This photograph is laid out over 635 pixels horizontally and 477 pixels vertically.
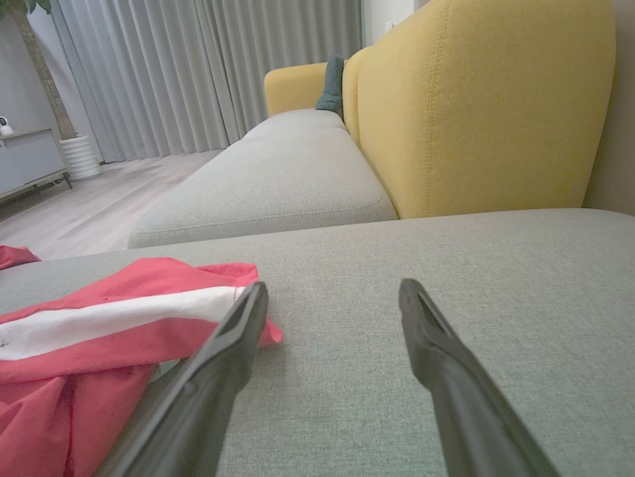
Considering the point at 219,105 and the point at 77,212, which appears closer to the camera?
the point at 77,212

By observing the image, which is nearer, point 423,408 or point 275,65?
point 423,408

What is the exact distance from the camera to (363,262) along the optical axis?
1.101 feet

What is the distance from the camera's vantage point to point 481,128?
0.510 metres

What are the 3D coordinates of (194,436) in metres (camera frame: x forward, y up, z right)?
(0.060, -0.038, -0.024)

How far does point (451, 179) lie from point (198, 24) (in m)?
3.767

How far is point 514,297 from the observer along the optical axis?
260mm

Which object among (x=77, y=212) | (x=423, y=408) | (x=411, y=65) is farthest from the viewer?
(x=77, y=212)

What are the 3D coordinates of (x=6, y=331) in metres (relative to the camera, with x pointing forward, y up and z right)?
(0.206, -0.060, -0.202)

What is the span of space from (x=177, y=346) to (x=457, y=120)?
1.645ft

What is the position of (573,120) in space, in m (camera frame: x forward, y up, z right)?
(0.498, 0.184, 0.398)

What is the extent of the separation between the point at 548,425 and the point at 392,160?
2.020 feet

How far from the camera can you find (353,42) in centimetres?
345.7

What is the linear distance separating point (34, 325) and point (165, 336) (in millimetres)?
85

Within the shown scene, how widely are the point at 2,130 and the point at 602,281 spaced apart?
3708mm

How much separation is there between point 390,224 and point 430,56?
27.3 centimetres

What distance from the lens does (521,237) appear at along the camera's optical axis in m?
0.359

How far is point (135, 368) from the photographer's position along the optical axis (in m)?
0.199

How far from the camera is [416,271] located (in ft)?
1.015

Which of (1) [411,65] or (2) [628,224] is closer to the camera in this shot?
(2) [628,224]

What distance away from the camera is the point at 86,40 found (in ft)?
11.341

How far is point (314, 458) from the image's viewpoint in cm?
16.5

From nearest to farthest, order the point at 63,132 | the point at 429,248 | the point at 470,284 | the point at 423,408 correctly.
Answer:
the point at 423,408 → the point at 470,284 → the point at 429,248 → the point at 63,132
